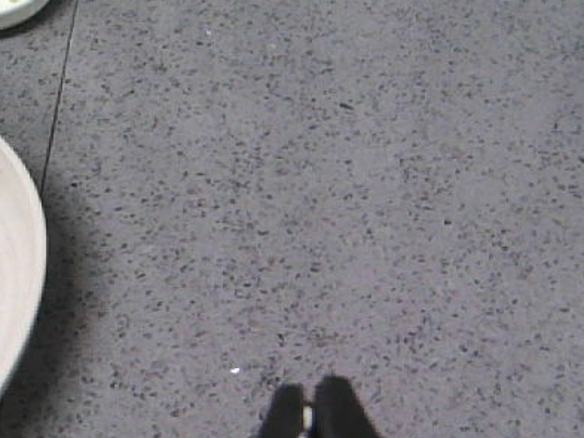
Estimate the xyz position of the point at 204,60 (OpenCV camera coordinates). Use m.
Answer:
(-0.040, -0.073, 0.339)

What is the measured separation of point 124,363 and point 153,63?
153 millimetres

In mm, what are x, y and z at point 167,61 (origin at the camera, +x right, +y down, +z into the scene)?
(-57, -72, 338)

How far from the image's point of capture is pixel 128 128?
0.311 meters

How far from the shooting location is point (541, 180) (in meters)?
0.293

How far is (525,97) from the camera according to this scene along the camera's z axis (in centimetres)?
32.4

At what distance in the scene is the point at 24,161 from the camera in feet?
0.981

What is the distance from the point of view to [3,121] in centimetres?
31.3

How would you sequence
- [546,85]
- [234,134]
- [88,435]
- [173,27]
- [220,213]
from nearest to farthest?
[88,435] < [220,213] < [234,134] < [546,85] < [173,27]

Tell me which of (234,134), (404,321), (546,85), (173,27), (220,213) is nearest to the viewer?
(404,321)

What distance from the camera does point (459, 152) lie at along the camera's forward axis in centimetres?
30.2

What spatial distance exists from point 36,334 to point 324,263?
0.102 meters

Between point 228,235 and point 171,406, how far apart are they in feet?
0.229

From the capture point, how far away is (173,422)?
22.8 centimetres

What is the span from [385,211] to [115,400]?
12.1cm

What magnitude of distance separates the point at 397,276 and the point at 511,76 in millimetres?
127

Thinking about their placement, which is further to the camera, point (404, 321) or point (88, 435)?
point (404, 321)

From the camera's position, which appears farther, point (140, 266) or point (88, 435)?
point (140, 266)

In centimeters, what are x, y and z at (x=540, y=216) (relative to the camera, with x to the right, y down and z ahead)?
(9.6, -0.1, 28.1)

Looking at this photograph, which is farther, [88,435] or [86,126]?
[86,126]

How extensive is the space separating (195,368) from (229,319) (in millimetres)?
21

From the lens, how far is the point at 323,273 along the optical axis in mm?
263

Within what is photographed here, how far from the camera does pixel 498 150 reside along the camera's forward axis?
30.3cm
